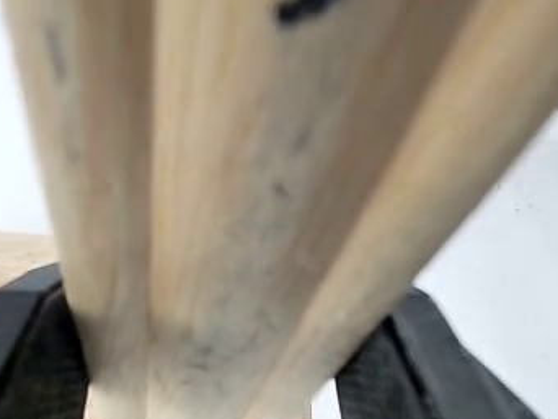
(1) what depth is the point at 289,206 at
Solution: about 5.2 cm
(2) which is nearer, the point at 129,374 or the point at 387,57
Solution: the point at 387,57
(3) What's the distance between the point at 552,375 and the point at 111,300?
Solution: about 23.8 cm
(4) Need the closer of the point at 111,300 and the point at 552,375 to the camera.
Solution: the point at 111,300
(5) What is the depth value of the point at 225,398?
Solution: about 8.0 cm
